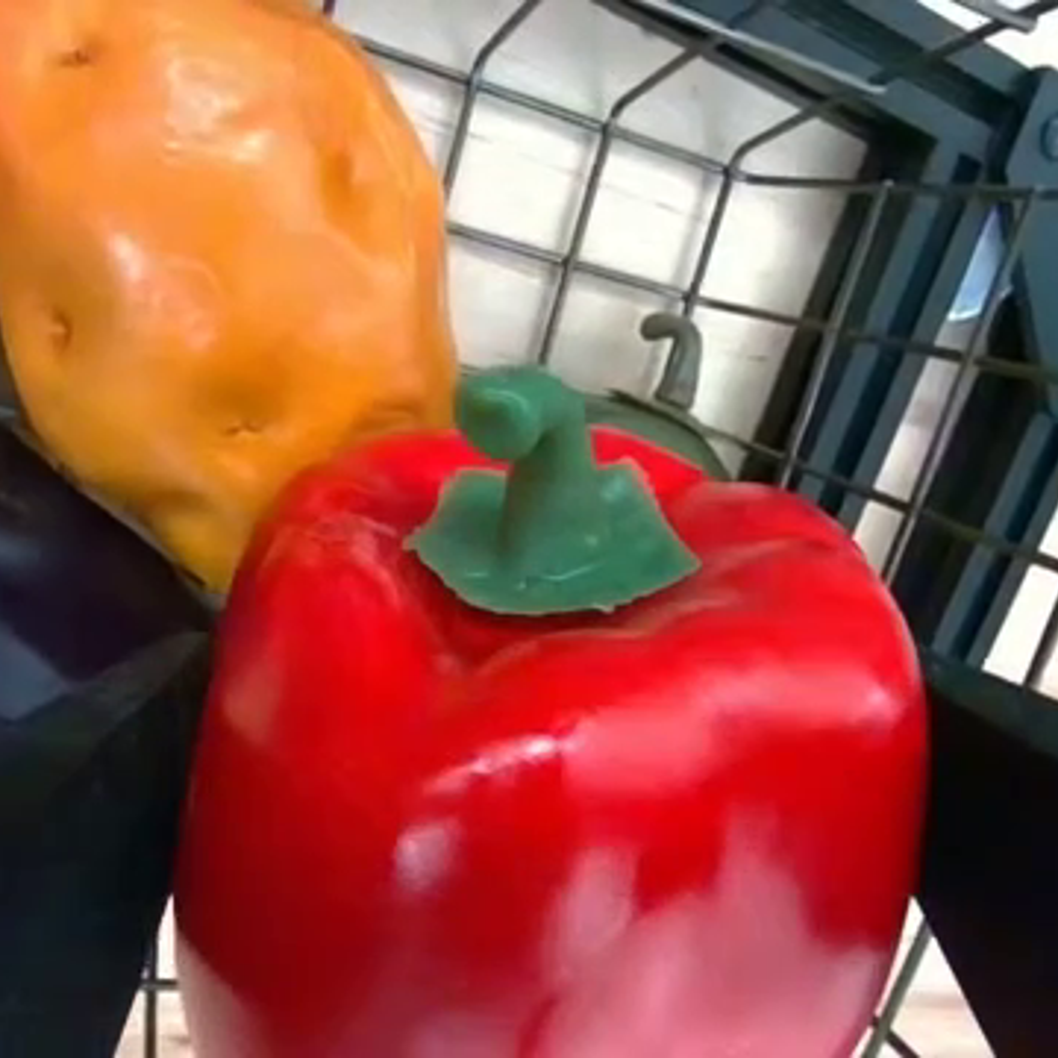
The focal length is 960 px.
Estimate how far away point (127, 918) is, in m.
0.085
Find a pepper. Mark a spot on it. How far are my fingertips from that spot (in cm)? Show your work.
Where the fingertips would meet: at (557, 688), depth ≈ 10.9 cm
Pepper: at (556, 806), depth ≈ 7.0 cm
Ahead = object depth - fingertip depth = 7.0 - 10.9 = -3.9 cm
Right of the fingertips ≈ -0.4 cm
Down from the fingertips ≈ 0.2 cm
Straight-line distance = sqrt(ahead^2 + right^2 + down^2) = sqrt((-3.9)^2 + (-0.4)^2 + 0.2^2) = 3.9 cm
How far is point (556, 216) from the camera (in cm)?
19.2
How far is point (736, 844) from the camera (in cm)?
7.5
